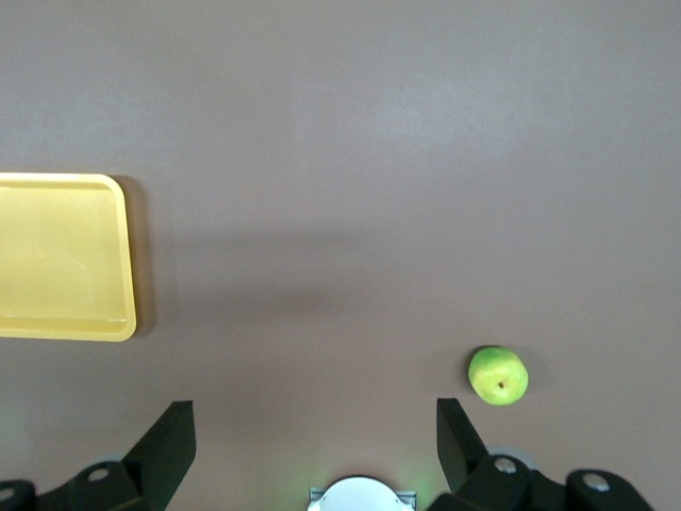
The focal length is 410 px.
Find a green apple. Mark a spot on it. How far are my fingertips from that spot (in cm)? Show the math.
Where the fingertips would meet: pixel (315, 407), depth ≈ 16.4 cm
Green apple: pixel (497, 373), depth ≈ 58.8 cm
Forward = object depth - fingertip depth = 58.8 - 16.4 = 42.4 cm
Right of the fingertips ≈ 23.2 cm
Down from the fingertips ≈ 10.7 cm
Total distance = √(forward² + right² + down²) = √(42.4² + 23.2² + 10.7²) = 49.5 cm
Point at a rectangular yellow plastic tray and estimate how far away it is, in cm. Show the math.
Location: (65, 249)
Edge pixels: (68, 175), (68, 338)
Apparent size = 338 - 175 = 163 px
Real size ≈ 26.3 cm
Depth = focal length × real size / apparent size = 410 × 26.3 / 163 = 66.2 cm
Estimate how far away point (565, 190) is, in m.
0.585
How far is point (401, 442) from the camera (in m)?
0.695
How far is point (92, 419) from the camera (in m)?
0.733
